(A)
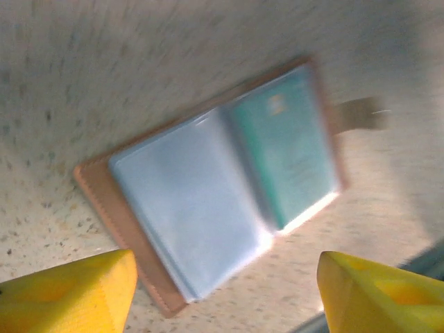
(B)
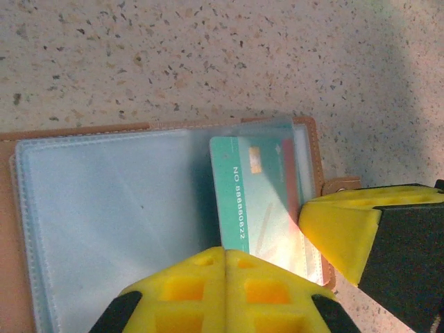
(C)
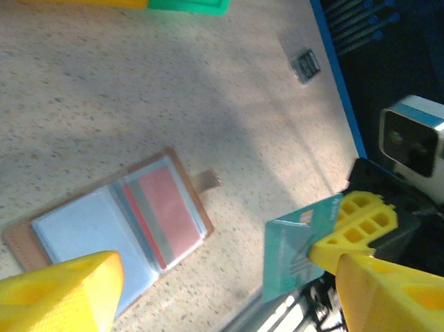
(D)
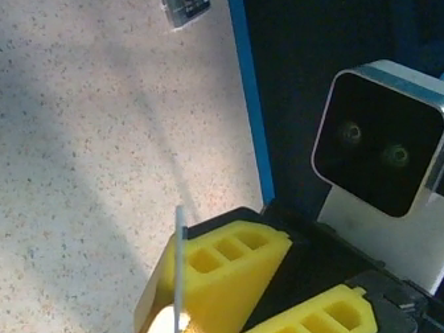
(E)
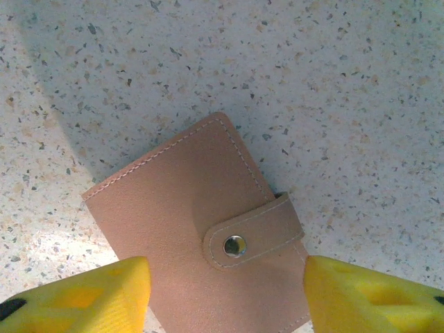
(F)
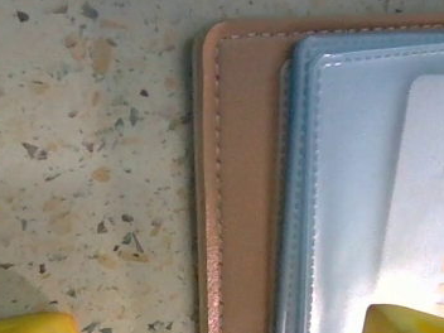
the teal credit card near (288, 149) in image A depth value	17.2 centimeters
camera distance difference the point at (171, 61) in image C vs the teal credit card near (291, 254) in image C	14.2 centimeters
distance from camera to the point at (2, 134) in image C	20.3 centimeters
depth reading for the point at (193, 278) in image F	9.8 centimeters
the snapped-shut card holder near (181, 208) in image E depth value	11.4 centimeters
